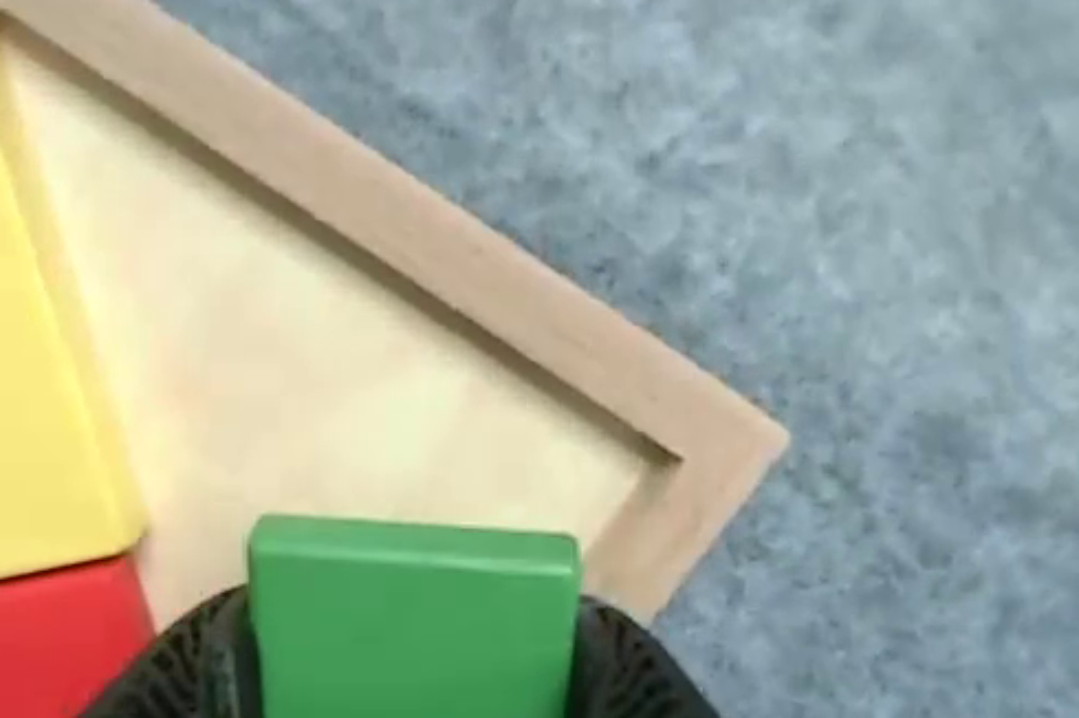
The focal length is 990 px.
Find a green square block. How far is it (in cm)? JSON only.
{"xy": [412, 642], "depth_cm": 11.2}
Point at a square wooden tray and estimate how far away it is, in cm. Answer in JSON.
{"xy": [324, 342], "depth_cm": 12.9}
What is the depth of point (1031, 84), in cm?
12.4
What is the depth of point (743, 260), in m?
0.129
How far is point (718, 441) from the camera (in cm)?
12.5
